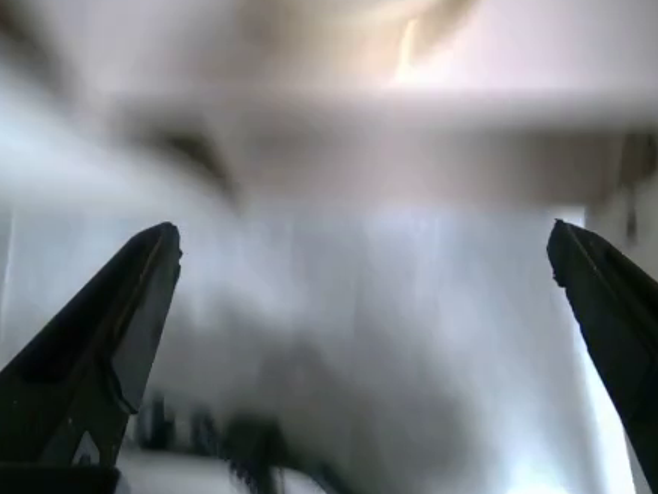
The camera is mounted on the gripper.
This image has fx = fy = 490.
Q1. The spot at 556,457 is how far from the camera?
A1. Roughly 23.7 inches.

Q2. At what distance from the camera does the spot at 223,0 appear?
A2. Roughly 13.0 inches.

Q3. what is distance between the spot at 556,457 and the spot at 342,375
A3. Roughly 11.2 inches.

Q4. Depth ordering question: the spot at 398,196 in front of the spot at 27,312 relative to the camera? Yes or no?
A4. Yes.

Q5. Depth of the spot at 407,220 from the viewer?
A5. Roughly 26.4 inches.

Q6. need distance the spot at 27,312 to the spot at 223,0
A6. Roughly 26.7 inches.

